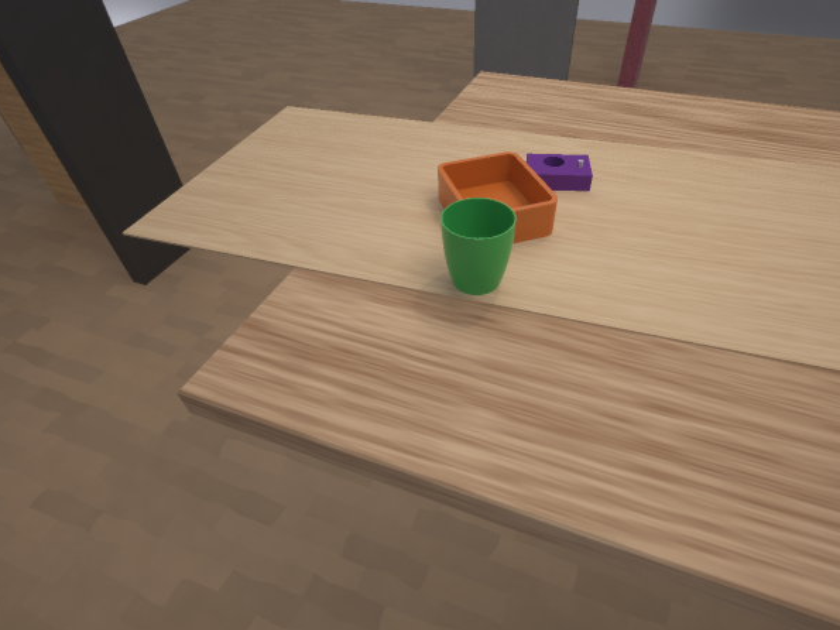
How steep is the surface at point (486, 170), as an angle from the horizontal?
roughly 90°

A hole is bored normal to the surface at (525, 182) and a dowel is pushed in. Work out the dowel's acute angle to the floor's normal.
roughly 89°

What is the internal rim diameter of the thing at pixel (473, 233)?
roughly 0.055 m

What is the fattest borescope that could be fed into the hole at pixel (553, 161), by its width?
roughly 0.023 m

